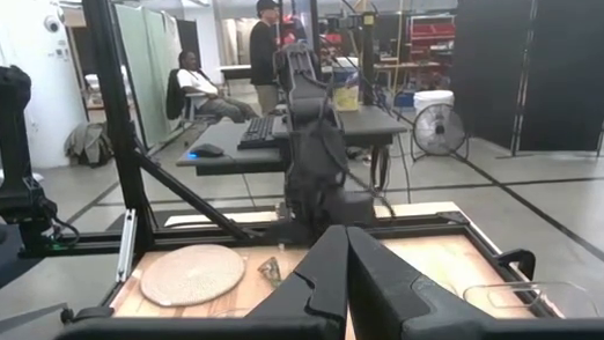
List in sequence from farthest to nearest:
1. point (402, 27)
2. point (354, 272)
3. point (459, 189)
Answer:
point (402, 27) > point (459, 189) > point (354, 272)

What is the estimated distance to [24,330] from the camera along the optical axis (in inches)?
65.48

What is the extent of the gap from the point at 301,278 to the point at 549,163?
4249 millimetres

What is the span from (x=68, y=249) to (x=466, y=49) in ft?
14.874

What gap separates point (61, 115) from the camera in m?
4.152

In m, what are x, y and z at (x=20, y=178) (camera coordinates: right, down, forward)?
(-0.551, 0.017, 0.736)

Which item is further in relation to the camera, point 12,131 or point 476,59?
point 476,59

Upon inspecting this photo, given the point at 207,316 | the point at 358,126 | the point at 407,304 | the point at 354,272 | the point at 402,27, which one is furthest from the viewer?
the point at 402,27

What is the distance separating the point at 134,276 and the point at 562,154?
426.0 centimetres

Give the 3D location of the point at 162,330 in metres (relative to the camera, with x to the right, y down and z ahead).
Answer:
(-0.014, 0.016, 0.036)

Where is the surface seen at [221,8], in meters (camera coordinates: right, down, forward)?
(-1.118, -2.247, 5.249)

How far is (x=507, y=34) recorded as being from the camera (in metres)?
3.641

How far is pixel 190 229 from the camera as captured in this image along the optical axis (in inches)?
34.04

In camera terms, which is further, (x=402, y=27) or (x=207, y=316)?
(x=402, y=27)

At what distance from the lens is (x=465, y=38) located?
431.1cm

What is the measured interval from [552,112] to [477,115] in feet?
2.574

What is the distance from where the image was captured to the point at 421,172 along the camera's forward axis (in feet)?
11.559

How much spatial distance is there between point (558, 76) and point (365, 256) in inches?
167.08

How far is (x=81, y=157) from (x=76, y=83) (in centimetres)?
83.7

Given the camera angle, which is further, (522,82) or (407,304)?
(522,82)

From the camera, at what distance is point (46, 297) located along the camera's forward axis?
6.732 ft

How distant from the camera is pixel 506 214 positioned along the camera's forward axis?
8.898ft

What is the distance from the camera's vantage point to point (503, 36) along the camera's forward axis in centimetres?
369.1
